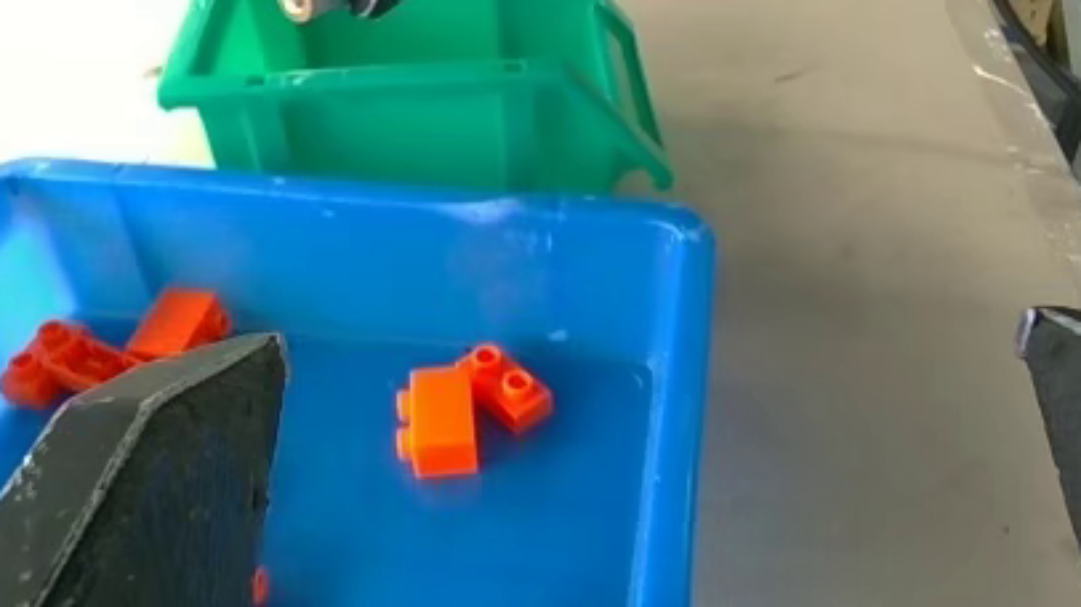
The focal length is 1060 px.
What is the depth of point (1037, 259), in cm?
37.5
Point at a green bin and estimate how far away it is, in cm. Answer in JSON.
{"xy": [414, 97], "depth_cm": 33.0}
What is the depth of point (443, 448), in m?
0.291
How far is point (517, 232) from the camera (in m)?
0.303
